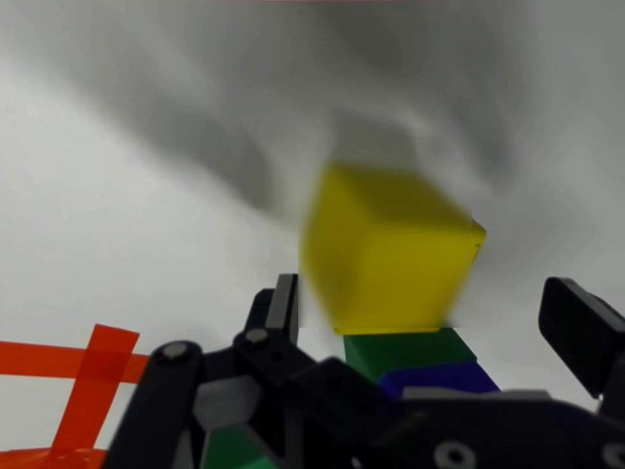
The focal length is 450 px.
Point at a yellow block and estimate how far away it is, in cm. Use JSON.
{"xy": [392, 241], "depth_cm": 15.0}
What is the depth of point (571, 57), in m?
0.198
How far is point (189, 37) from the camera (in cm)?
14.4
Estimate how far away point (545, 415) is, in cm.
8.1
